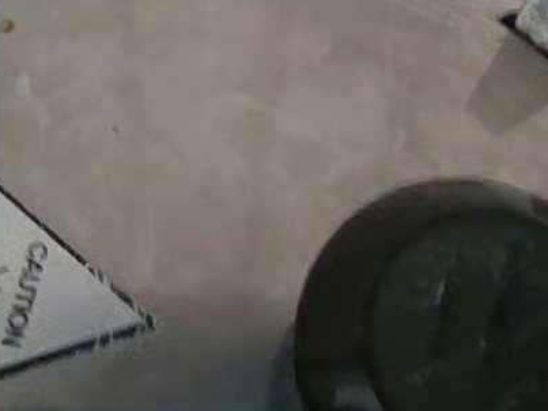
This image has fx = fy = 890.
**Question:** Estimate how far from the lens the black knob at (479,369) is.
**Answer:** approximately 0.102 meters

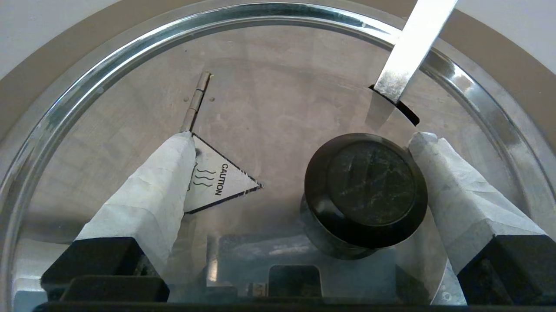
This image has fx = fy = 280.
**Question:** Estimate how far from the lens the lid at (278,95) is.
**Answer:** approximately 0.150 meters

